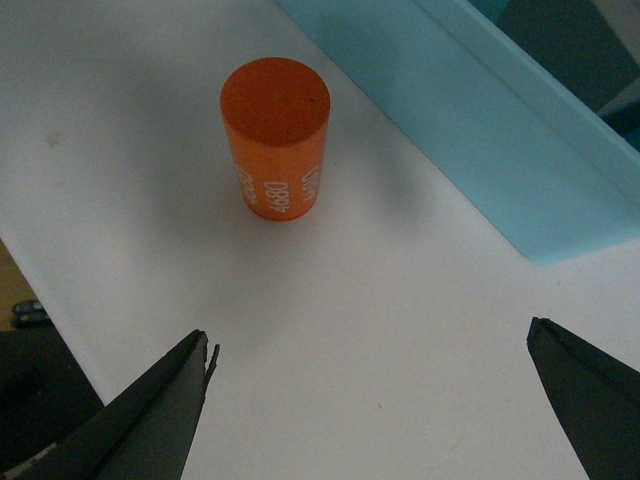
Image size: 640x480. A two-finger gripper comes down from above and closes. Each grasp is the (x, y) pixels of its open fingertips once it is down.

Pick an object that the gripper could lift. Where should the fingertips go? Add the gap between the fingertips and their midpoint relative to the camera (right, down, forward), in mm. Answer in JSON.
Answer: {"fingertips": [[202, 138], [341, 144]], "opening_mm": 68, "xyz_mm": [-23, -51, 196]}

